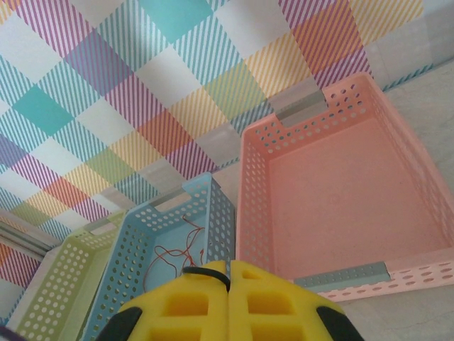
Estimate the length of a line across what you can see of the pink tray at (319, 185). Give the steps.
Real span: about 22.3 cm
Edges: (239, 184), (434, 166)
Span in the image = sqrt((434 - 239)^2 + (184 - 166)^2) = 196 px
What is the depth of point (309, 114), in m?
0.451
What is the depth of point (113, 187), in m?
0.700
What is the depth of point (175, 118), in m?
0.557
